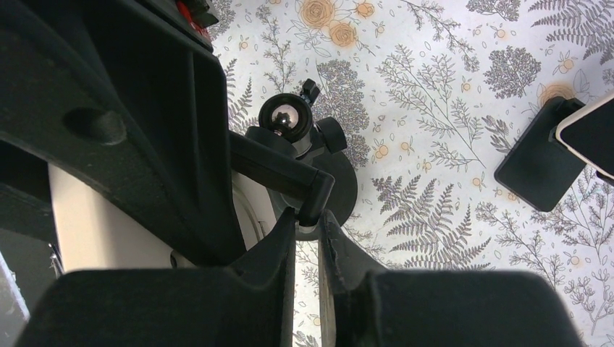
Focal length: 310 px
Compare the point at column 163, row 249 with the point at column 247, row 69: which one is closer to the camera?

the point at column 163, row 249

Find the distance between the point at column 506, row 43 and the camera.

about 0.350 m

is the point at column 448, row 176 nearer to camera compared to the point at column 282, row 301
Answer yes or no.

no

How much distance separates the camera from the point at column 481, row 143?

about 0.348 m

Need depth of the point at column 493, row 22 from the camera.

about 0.352 m

what's the real distance the point at column 282, row 301 to the point at column 247, row 69

about 0.338 m

